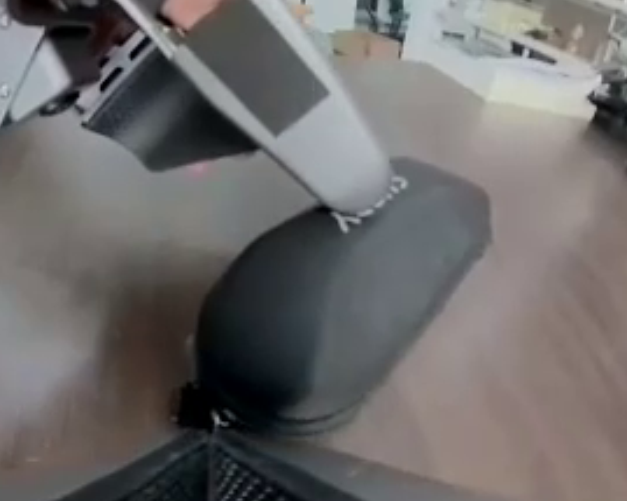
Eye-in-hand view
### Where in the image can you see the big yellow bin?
I can't spot any big yellow bin.

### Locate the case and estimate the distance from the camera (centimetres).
<355, 280>, 11 cm

